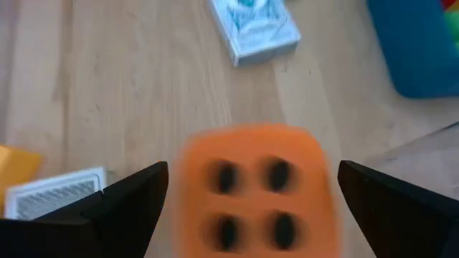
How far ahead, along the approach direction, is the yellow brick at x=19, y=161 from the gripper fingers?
47 mm
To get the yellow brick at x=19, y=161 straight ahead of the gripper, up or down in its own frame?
down
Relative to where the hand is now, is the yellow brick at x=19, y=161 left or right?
left
